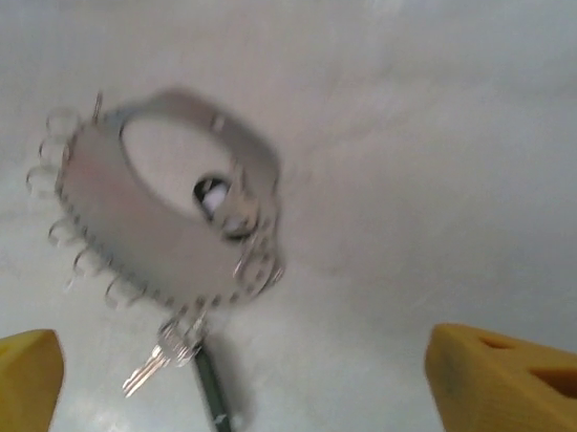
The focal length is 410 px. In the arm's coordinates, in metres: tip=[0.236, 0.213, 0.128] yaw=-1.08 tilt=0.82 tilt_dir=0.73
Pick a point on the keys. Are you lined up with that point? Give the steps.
Keys: pixel (214, 404)
Going straight down, the gripper lands at: (305, 342)
Gap right in the picture: about -0.045 m
Gap up in the picture: about -0.028 m
Picture right, in the arm's axes = (cos(yaw), sin(yaw)) = (cos(-1.08), sin(-1.08)) = (0.471, -0.882)
Picture up, in the arm's axes = (-sin(yaw), cos(yaw)) = (0.882, 0.471)
Move = gap right * picture right + gap up * picture up = -0.045 * (0.471, -0.882) + (-0.028) * (0.882, 0.471) = (-0.046, 0.027) m
Target = tip + move = (0.236, 0.213) + (-0.046, 0.027) = (0.190, 0.240) m
Distance to move = sqrt((-0.046)^2 + 0.027^2) = 0.053 m
Lined up (within 0.02 m)? 0.053 >= 0.02, so no
